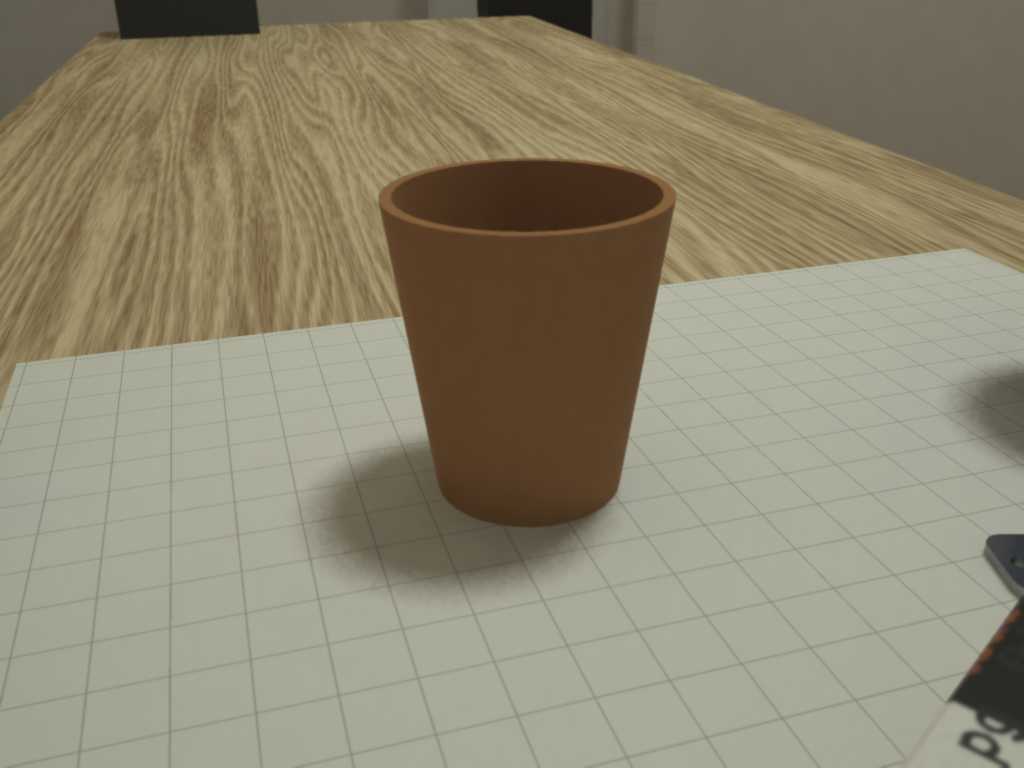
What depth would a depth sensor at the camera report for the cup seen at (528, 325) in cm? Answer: 22.5 cm
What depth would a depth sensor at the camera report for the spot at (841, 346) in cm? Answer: 35.9 cm
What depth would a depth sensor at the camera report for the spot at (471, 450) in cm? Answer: 24.9 cm
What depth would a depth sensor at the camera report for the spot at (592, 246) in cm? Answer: 21.7 cm
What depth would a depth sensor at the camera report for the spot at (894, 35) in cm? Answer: 269.4 cm
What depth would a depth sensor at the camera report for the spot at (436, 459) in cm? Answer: 26.5 cm
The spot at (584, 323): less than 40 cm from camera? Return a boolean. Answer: True
